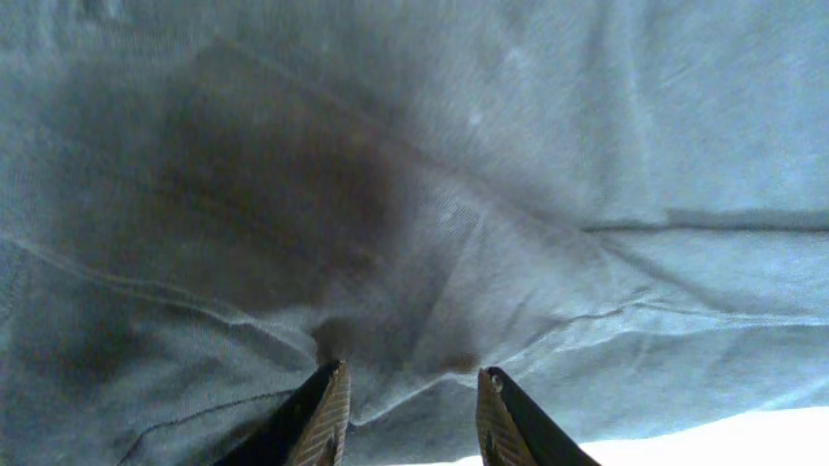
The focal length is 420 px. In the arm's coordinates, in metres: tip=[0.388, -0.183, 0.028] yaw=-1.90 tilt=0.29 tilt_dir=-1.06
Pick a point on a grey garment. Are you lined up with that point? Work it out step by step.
Grey garment: pixel (430, 189)
Spot straight below the gripper: (391, 317)
Gap right in the image: about 0.012 m
Gap up in the image: about 0.040 m
Image right, in the arm's axes = (cos(yaw), sin(yaw)) = (cos(-1.90), sin(-1.90)) = (-0.323, -0.946)
Image up, in the arm's axes = (-sin(yaw), cos(yaw)) = (0.946, -0.323)
Move = gap right * image right + gap up * image up = 0.012 * (-0.323, -0.946) + 0.040 * (0.946, -0.323) = (0.034, -0.024) m
New position = tip + move = (0.388, -0.183) + (0.034, -0.024) = (0.422, -0.207) m
Length of the move = sqrt(0.034^2 + (-0.024)^2) = 0.042 m
Lined up (within 0.02 m)? 0.042 >= 0.02, so no
